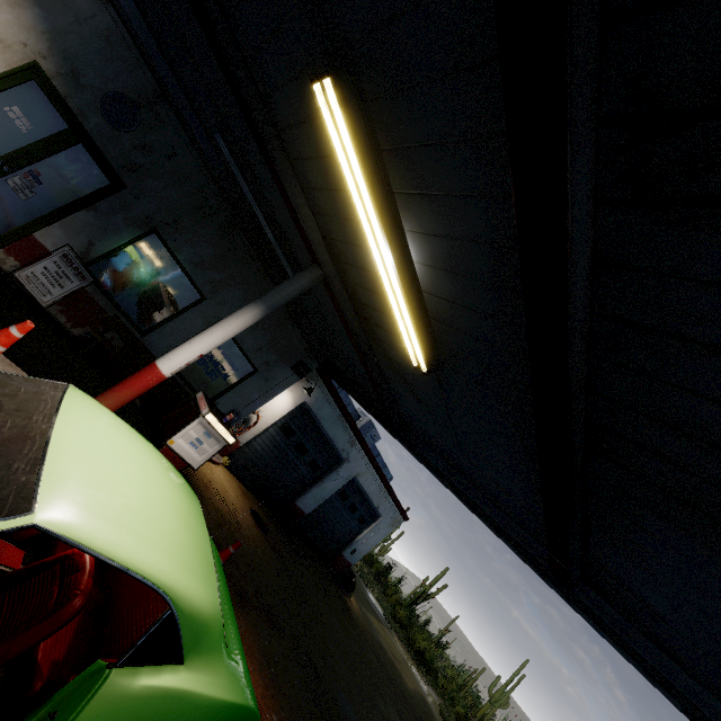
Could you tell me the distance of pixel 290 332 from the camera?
961 centimetres

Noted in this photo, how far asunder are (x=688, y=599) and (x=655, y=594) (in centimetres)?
43

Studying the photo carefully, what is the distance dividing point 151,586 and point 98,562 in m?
1.46

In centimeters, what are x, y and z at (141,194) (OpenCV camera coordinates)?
(-419, -317, 689)

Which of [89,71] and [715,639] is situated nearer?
[715,639]

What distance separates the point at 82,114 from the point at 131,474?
6863mm

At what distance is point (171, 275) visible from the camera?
773 cm

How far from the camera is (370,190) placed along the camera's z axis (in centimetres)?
307

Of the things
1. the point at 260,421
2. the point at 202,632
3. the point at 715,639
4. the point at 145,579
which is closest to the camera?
the point at 145,579

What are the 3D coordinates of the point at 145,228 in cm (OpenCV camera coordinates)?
(-424, -262, 713)

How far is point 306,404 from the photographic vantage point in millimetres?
12086

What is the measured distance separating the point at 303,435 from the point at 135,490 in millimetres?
10371

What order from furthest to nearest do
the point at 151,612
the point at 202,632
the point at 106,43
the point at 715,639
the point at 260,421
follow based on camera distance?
the point at 260,421 > the point at 106,43 > the point at 715,639 > the point at 151,612 > the point at 202,632

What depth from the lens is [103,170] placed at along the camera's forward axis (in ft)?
21.4

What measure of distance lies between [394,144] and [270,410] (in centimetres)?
972

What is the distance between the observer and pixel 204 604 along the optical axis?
8.07ft

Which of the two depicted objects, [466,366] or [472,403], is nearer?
[466,366]

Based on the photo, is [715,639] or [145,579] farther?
[715,639]

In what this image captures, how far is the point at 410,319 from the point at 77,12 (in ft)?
23.7

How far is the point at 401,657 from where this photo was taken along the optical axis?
859 inches

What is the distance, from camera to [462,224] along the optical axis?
256 cm

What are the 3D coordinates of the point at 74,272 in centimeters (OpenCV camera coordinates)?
(-515, -160, 650)

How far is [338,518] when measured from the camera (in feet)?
50.3
